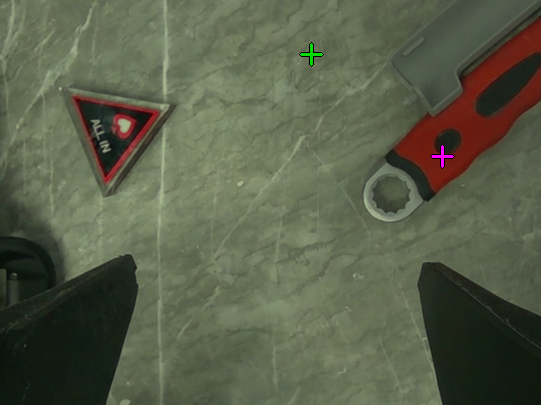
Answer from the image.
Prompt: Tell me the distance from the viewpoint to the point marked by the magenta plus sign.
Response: Depth: 25.0 centimetres.

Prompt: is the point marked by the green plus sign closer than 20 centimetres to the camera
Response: no

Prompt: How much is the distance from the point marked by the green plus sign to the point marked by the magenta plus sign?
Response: About 9.1 centimetres, straight-line.

